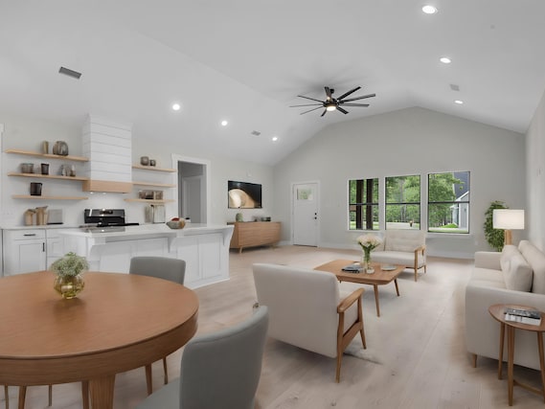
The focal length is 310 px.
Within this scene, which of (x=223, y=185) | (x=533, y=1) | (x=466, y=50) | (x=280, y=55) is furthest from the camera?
(x=223, y=185)

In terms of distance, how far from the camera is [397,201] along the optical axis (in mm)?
8213

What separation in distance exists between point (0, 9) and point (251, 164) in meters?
6.63

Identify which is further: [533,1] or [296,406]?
[533,1]

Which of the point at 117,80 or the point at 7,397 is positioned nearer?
the point at 7,397

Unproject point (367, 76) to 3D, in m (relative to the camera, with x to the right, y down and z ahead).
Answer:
(1.66, -2.26, 5.54)

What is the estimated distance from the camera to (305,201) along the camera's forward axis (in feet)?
31.9

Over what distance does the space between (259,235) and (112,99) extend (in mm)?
4935

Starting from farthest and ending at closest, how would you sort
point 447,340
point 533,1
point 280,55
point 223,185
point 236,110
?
1. point 223,185
2. point 236,110
3. point 280,55
4. point 447,340
5. point 533,1

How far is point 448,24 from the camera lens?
3.03 m

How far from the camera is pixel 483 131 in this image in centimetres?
694

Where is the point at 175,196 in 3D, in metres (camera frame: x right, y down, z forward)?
(-2.28, -0.18, 7.23)

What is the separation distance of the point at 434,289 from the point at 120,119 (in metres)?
6.10

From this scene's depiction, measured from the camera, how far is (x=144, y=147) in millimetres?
6687

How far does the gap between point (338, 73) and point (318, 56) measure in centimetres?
82

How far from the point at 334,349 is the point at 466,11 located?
2.99 metres

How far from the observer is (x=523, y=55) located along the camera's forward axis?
319 cm

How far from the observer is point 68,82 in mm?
4767

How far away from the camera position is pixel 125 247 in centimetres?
360

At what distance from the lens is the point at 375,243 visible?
3.90m

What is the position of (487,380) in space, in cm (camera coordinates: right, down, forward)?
(148, 122, 221)

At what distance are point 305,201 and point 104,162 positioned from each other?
5836 mm

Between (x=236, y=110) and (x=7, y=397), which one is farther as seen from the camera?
(x=236, y=110)
